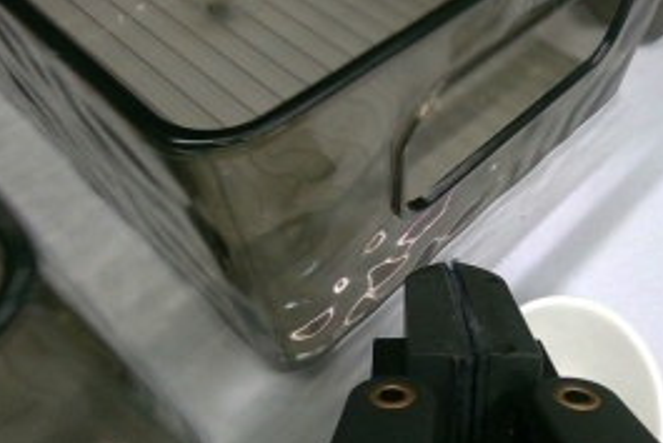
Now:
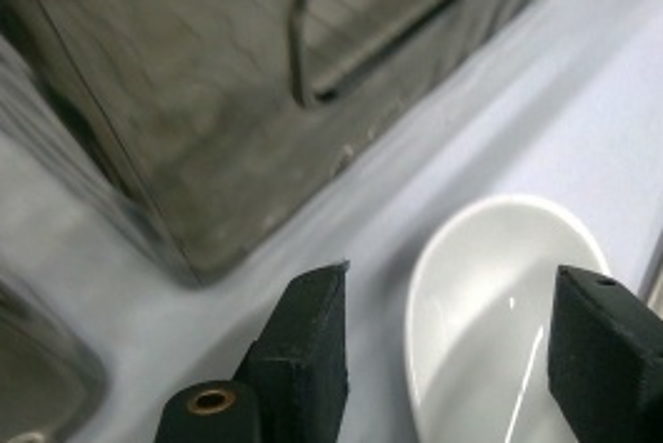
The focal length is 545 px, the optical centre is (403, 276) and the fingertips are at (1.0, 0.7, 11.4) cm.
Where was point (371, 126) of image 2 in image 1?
[452, 224]
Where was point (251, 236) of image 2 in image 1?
[340, 327]
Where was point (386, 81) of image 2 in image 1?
[470, 185]
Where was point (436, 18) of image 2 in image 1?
[521, 129]
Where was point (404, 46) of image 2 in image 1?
[491, 155]
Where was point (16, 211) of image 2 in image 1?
[131, 292]
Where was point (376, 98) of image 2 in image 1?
[459, 201]
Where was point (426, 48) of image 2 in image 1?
[508, 153]
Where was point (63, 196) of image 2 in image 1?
[173, 280]
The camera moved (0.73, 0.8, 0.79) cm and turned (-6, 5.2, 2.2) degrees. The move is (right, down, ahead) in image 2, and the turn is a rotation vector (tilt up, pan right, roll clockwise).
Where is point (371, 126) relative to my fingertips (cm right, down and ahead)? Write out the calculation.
In image 1: (452, 224)
Lens distortion: small
With the camera's turn undone = (452, 224) rotated by (6, -5.2, -2.2) degrees = (400, 165)
Parallax in y = 165 − 126 = 39 px
Pixels from centre = 165 − 276 = -111 px
Depth = (focal length × move down − pixels from centre × move ahead) / parallax = (545 × 0.8 − (-111) × 0.79) / 39 = (436 − (-87.69)) / 39 = 523.69 / 39 = 13.4 cm
Right of the camera = (x − centre x) × depth / focal length = (371 − 403) × 13.4 / 545 = -0.8 cm
Down from the camera = (y − centre y) × depth / focal length = (126 − 276) × 13.4 / 545 = -3.7 cm
Offset = (right, down, depth) − fingertips = (-0.8, -3.7, 13.4) − (1.0, 0.7, 11.4) = (-1.8, -4.4, 2.0) cm
If I closed now, would that point be between the fingertips? no
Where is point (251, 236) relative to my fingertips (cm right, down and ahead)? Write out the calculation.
In image 1: (340, 327)
Lens distortion: small
With the camera's turn undone = (340, 327) rotated by (6, -5.2, -2.2) degrees = (291, 273)
Parallax in x = 291 − 251 = 40 px
Pixels from centre = 291 − 403 = -112 px
Depth = (focal length × move right − pixels from centre × move ahead) / parallax = (545 × 0.73 − (-112) × 0.79) / 40 = (397.85 − (-88.48)) / 40 = 486.33 / 40 = 12.2 cm
Right of the camera = (x − centre x) × depth / focal length = (251 − 403) × 12.2 / 545 = -3.4 cm
Down from the camera = (y − centre y) × depth / focal length = (236 − 276) × 12.2 / 545 = -0.9 cm
Offset = (right, down, depth) − fingertips = (-3.4, -0.9, 12.2) − (1.0, 0.7, 11.4) = (-4.4, -1.6, 0.8) cm
If I closed now, would that point be between the fingertips? maybe
